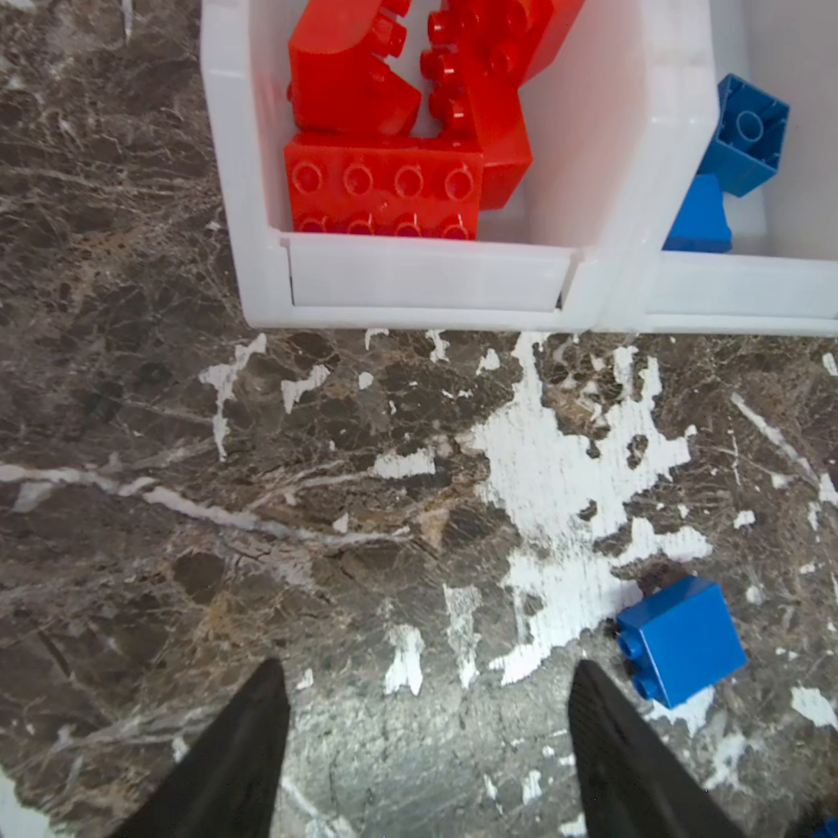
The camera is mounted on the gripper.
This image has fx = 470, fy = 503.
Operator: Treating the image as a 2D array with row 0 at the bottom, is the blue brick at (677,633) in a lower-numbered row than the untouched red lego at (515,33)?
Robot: Yes.
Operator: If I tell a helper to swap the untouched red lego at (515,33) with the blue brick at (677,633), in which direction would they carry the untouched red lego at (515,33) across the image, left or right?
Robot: Right.
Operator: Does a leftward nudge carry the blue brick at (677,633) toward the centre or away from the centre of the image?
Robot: Toward the centre.
